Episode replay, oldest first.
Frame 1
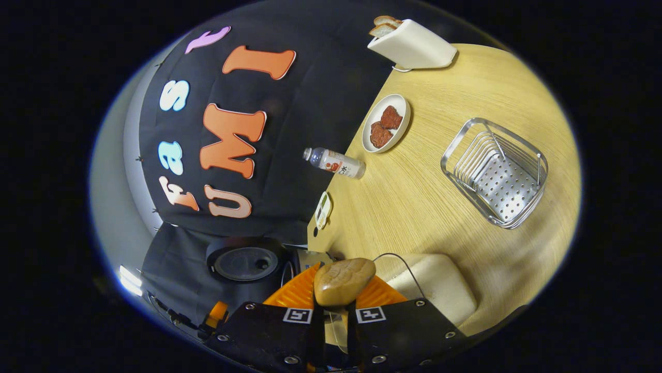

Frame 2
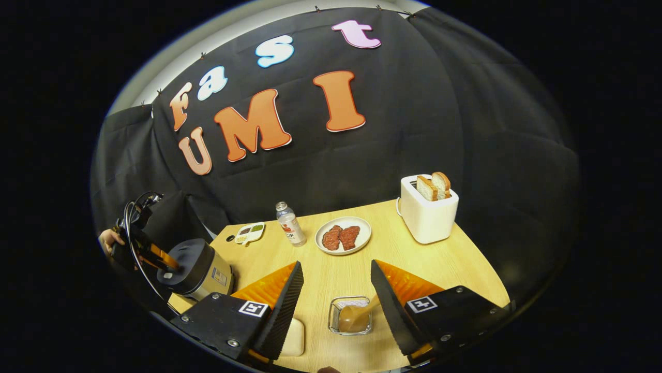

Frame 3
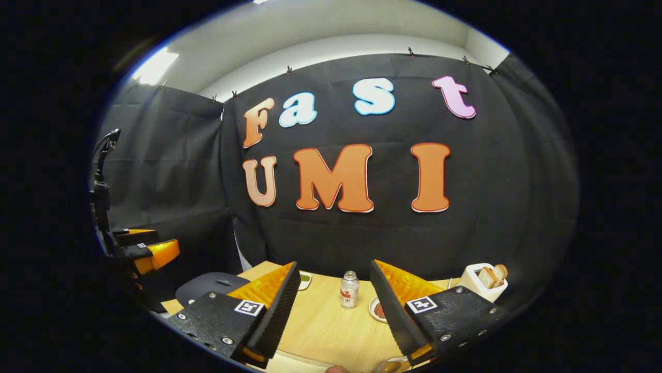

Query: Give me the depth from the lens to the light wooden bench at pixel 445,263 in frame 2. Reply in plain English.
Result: The depth at the light wooden bench at pixel 445,263 in frame 2 is 32.4 cm.
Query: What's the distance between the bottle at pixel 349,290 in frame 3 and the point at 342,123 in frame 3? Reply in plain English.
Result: Measured in 3D, the distance from the bottle at pixel 349,290 in frame 3 to the point at 342,123 in frame 3 is 73.4 cm.
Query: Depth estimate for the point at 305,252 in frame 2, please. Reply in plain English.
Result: The point at 305,252 in frame 2 sits 54.8 cm from the camera.
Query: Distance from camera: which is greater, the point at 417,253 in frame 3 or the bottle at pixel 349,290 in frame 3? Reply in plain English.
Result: As for the point at 417,253 in frame 3 and the bottle at pixel 349,290 in frame 3, the farther away is the point at 417,253 in frame 3.
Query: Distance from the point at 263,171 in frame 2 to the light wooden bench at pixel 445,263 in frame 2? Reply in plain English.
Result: The vector from the light wooden bench at pixel 445,263 in frame 2 to the point at 263,171 in frame 2 has a length of 83.7 cm.
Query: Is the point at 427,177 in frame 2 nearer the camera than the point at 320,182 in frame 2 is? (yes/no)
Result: yes
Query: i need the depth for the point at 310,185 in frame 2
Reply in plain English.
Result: Measured from the camera, the point at 310,185 in frame 2 is 77.1 cm away.
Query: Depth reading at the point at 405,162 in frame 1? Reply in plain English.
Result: Measured from the camera, the point at 405,162 in frame 1 is 35.1 cm away.
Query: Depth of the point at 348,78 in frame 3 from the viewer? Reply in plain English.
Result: Looking through the camera, the point at 348,78 in frame 3 is about 64.4 cm away.
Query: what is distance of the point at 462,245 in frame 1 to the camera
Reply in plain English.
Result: From the lens, the point at 462,245 in frame 1 is about 16.9 cm away.
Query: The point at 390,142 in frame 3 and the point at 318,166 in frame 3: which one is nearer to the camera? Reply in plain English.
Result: Looking at the point at 390,142 in frame 3 and the point at 318,166 in frame 3, what sits nearer the lens is the point at 390,142 in frame 3.
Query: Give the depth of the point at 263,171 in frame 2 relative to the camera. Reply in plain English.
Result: The point at 263,171 in frame 2 appears at a camera distance of 75.3 cm.
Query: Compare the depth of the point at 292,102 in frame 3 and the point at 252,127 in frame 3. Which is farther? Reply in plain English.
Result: Given the point at 292,102 in frame 3 and the point at 252,127 in frame 3, the farther one from the lens is the point at 252,127 in frame 3.
